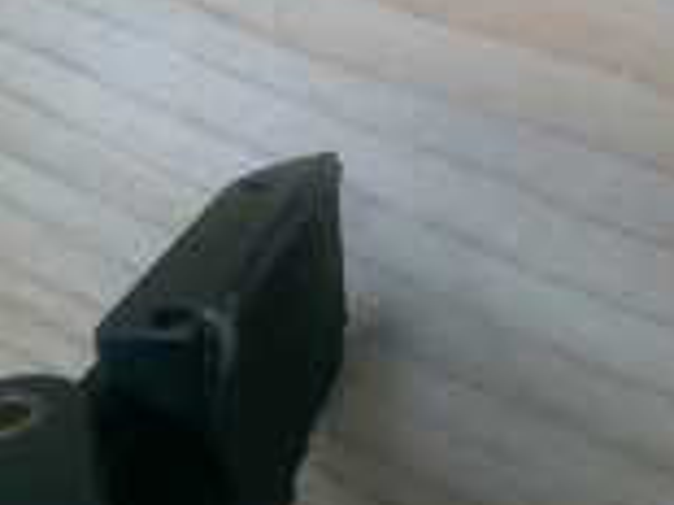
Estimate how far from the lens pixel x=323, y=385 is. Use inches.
Its depth is about 3.8 inches.
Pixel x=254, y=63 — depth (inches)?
Close to 5.2 inches.
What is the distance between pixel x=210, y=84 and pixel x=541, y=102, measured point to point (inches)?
Close to 1.7 inches.
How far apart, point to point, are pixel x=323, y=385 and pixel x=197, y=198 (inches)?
Looks like 1.5 inches.
